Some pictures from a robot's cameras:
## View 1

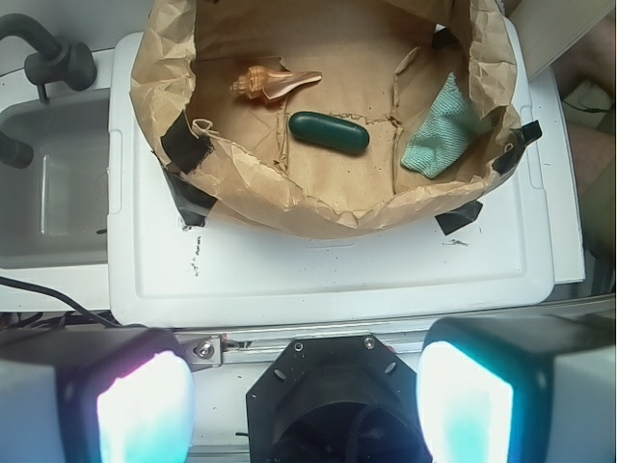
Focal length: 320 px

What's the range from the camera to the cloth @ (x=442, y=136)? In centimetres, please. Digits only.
25.5

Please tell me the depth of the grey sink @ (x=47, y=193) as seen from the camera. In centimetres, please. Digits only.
35.6

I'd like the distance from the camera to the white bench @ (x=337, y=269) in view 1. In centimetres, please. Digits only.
28.8

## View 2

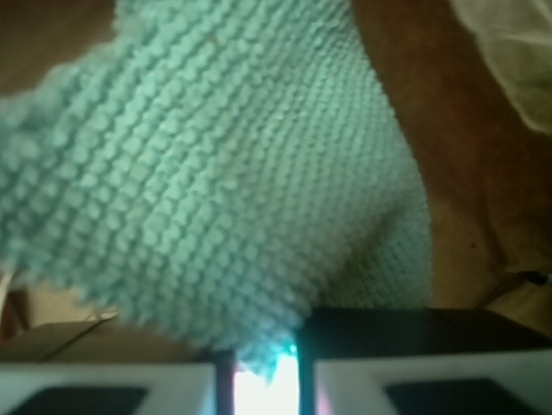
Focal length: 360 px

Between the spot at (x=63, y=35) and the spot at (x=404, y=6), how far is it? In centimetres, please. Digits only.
11.7

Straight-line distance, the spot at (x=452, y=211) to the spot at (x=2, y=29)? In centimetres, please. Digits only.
17.1

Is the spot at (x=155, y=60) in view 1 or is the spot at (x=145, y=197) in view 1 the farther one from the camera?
spot at (x=145, y=197) in view 1

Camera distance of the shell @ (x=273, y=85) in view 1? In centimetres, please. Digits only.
28.4

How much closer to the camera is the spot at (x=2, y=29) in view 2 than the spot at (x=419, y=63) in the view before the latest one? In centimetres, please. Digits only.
17.7

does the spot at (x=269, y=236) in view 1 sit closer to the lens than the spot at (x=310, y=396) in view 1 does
No

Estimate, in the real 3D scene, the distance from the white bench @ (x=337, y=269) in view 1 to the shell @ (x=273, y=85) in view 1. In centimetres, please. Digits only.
17.7

